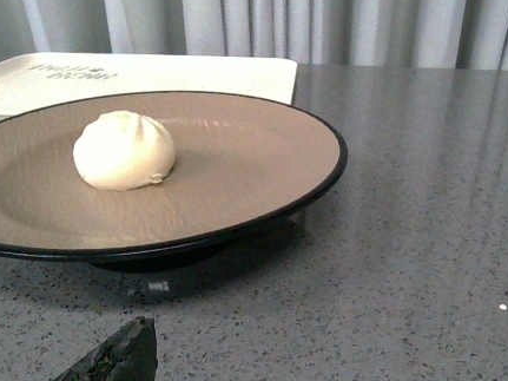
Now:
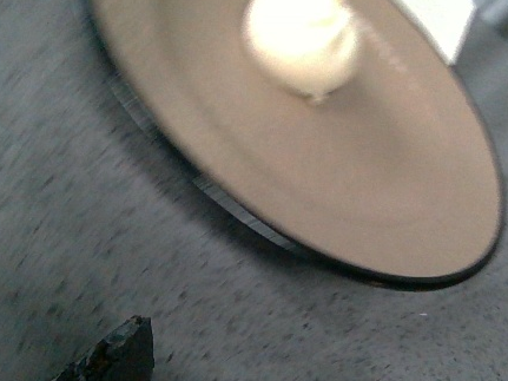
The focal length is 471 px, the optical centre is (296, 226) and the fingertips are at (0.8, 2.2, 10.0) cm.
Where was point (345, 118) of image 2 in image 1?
[198, 178]
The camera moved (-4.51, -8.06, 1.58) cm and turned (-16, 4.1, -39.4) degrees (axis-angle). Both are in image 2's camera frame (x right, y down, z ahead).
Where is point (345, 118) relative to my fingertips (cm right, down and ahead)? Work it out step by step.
Same point in image 1: (198, 178)
Lens distortion: small
Without the rotation = (198, 178) rotated by (16, -4.1, 39.4) degrees = (260, -24)
Disparity in y = -24 − 118 = -142 px
Pixels from centre = -24 − 226 = -250 px
Depth = (focal length × move down − pixels from centre × move ahead) ÷ disparity = (471 × (-8.06) − (-250) × 1.58) ÷ (-142) = (-3796.26 − (-395)) ÷ (-142) = -3401.26 ÷ (-142) = 24.0 cm
Right of the camera = (x − centre x) × depth ÷ focal length = (345 − 296) × 24.0 ÷ 471 = 2.5 cm
Down from the camera = (y − centre y) × depth ÷ focal length = (118 − 226) × 24.0 ÷ 471 = -5.5 cm
Offset = (right, down, depth) − fingertips = (2.5, -5.5, 24.0) − (0.8, 2.2, 10.0) = (1.7, -7.7, 14.0) cm
Between the fingers? no
